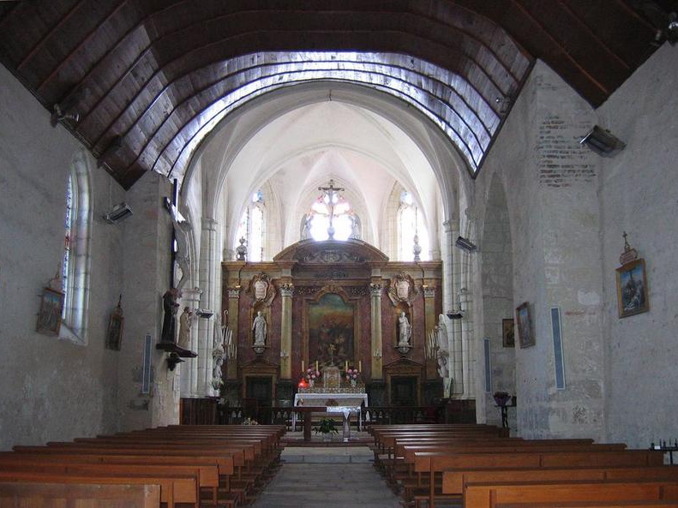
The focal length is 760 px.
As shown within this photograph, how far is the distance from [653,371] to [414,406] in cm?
1527

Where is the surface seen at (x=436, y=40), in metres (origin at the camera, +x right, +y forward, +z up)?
(1.76, 13.59, 3.83)

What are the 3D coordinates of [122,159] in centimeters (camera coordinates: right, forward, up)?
(-411, 1432, 178)

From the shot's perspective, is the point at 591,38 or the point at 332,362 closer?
the point at 591,38

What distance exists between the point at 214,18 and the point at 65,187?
3.84 m

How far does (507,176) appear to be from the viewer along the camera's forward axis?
13.4 meters

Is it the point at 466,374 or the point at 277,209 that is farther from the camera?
the point at 277,209

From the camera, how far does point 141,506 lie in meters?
4.47

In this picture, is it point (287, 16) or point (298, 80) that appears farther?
point (298, 80)

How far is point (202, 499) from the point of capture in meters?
8.34

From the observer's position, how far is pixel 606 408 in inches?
416

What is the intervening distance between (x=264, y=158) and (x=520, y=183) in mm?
16003

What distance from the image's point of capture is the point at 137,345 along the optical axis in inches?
580

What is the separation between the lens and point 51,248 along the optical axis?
11498mm

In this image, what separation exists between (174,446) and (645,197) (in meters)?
6.58

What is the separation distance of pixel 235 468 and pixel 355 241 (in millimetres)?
17912

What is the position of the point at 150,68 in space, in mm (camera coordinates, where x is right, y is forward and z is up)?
(-3301, 13240, 3241)

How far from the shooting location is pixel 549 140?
445 inches

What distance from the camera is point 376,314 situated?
88.4 feet

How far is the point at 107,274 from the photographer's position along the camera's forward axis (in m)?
14.2

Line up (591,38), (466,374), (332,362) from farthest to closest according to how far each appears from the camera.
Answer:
1. (332,362)
2. (466,374)
3. (591,38)

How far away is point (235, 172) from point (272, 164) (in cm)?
173

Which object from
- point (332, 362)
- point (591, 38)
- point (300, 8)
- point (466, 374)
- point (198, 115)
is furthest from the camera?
point (332, 362)
